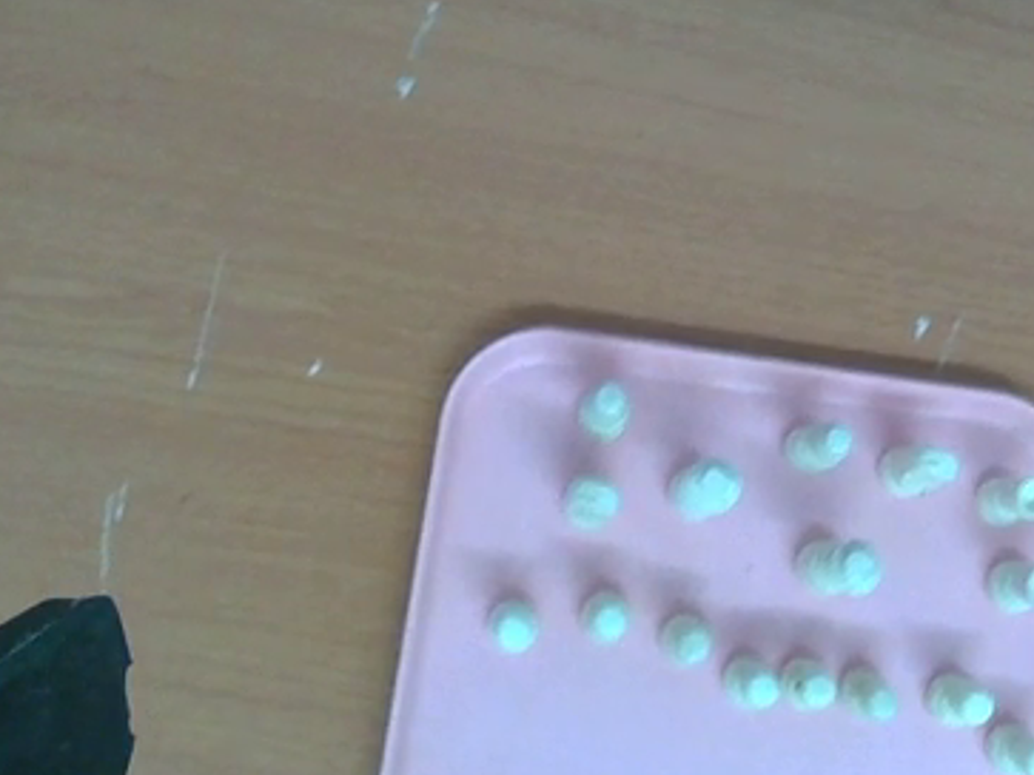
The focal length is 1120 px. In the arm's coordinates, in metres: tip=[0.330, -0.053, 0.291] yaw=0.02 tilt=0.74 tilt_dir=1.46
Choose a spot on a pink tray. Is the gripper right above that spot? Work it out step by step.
Pink tray: pixel (573, 750)
Where the gripper would land: (545, 620)
Gap right in the picture: about 0.010 m
Gap up in the picture: about -0.039 m
Picture right, in the arm's axes = (cos(yaw), sin(yaw)) = (cos(0.02), sin(0.02)) = (1.000, 0.020)
Picture up, in the arm's axes = (-sin(yaw), cos(yaw)) = (-0.020, 1.000)
Move = gap right * picture right + gap up * picture up = 0.010 * (1.000, 0.020) + (-0.039) * (-0.020, 1.000) = (0.011, -0.039) m
Target = tip + move = (0.330, -0.053) + (0.011, -0.039) = (0.341, -0.092) m
Length of the move = sqrt(0.011^2 + (-0.039)^2) = 0.041 m
Lined up (within 0.02 m)? 0.041 >= 0.02, so no
